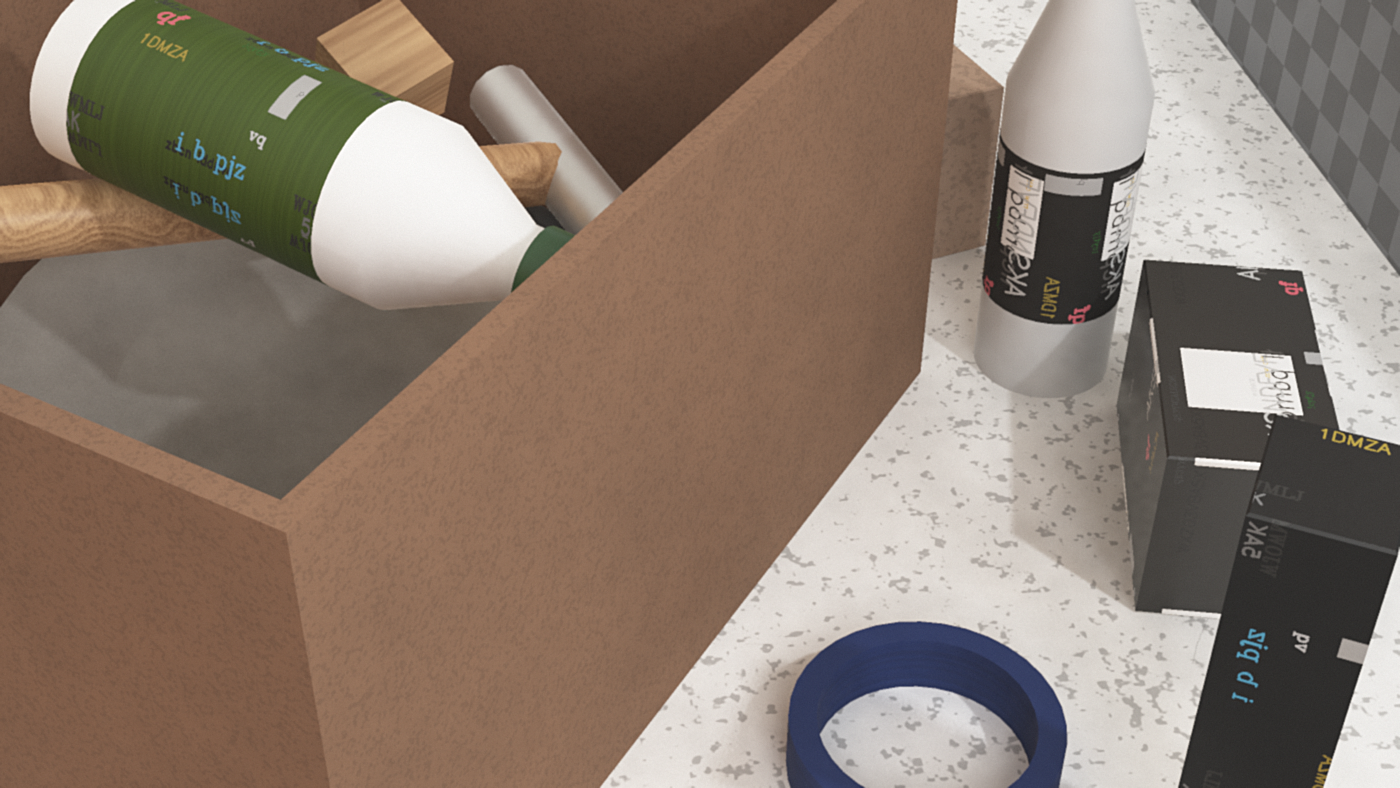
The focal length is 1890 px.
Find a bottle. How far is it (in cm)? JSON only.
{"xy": [282, 156], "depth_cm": 58.2}
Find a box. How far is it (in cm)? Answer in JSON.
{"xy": [1207, 417], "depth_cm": 69.6}
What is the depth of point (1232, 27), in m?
1.077
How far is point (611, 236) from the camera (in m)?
0.533
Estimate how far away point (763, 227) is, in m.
0.630
